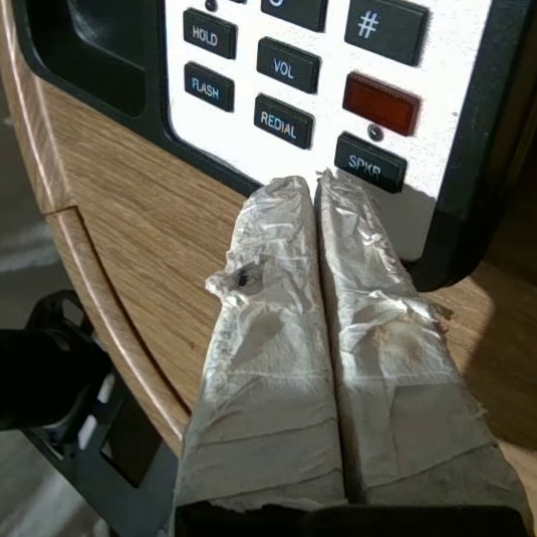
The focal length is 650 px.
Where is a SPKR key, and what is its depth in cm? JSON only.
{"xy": [370, 161], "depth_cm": 12.7}
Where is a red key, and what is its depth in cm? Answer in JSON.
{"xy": [381, 102], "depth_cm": 11.9}
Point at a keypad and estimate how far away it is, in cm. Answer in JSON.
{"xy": [314, 22], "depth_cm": 12.1}
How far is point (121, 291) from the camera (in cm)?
26.5
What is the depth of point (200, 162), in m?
0.164
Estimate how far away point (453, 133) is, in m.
0.114
